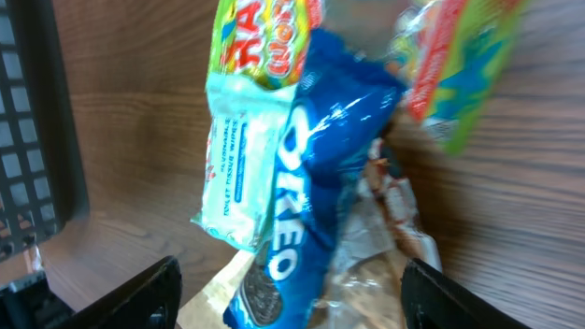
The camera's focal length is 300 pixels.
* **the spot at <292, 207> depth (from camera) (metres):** 0.145
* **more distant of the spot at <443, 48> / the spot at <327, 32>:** spot at <327, 32>
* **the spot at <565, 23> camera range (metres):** 0.123
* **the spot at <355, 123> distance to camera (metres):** 0.128
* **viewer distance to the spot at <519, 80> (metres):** 0.136
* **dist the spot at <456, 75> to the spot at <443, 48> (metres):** 0.012
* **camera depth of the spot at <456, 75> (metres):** 0.118
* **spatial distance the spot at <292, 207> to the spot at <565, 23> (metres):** 0.137
